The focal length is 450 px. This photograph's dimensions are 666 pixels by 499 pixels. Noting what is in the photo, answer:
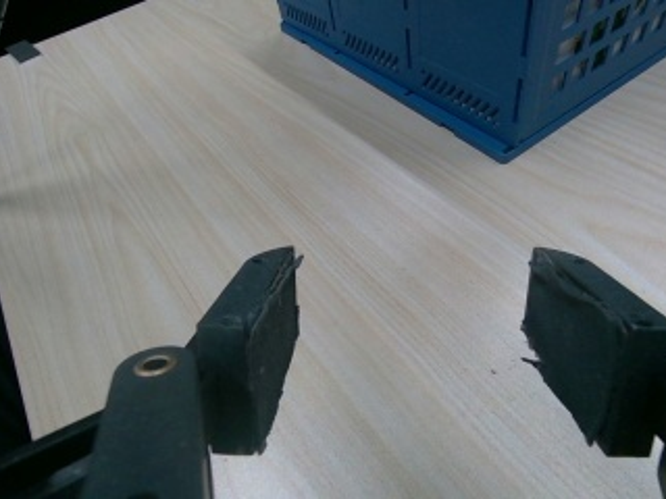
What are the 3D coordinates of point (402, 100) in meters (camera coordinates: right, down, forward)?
(0.045, -0.095, 0.286)

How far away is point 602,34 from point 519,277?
13.8cm

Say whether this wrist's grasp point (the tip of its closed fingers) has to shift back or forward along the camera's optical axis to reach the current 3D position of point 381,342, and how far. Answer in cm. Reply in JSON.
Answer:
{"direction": "forward", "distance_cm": 7.4}

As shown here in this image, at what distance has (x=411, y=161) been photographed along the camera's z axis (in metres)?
0.252

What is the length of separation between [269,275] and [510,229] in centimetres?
15.5

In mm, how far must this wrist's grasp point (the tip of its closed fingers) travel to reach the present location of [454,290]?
90

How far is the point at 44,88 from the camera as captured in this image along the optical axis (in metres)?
0.398

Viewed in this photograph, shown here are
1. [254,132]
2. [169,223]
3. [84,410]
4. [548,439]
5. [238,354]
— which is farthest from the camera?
[254,132]

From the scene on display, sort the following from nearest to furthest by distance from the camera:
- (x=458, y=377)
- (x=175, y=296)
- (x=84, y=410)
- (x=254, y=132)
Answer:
(x=458, y=377) < (x=84, y=410) < (x=175, y=296) < (x=254, y=132)

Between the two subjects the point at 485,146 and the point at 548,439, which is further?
the point at 485,146

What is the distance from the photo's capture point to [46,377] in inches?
8.22

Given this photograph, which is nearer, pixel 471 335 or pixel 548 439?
pixel 548 439

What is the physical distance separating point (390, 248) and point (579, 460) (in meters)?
0.115

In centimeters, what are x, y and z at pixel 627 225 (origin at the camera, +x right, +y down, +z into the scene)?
(13.5, -1.1, 19.6)

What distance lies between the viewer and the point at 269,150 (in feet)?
0.929

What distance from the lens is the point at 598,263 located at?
0.187m

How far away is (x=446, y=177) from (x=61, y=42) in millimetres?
423

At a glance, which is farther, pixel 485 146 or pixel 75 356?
pixel 485 146

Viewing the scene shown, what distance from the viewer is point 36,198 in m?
0.298

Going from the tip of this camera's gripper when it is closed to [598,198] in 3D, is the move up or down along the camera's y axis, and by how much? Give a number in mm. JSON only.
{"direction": "up", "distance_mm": 31}

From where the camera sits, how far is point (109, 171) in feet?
0.988

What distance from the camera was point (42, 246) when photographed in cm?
26.6

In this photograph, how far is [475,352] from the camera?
6.83 inches

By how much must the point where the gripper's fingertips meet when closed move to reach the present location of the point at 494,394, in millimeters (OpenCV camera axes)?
(41, 47, 51)

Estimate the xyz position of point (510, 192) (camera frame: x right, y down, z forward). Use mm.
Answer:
(91, -29, 223)

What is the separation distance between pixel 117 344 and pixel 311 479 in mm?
111

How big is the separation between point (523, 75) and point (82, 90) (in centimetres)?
34.7
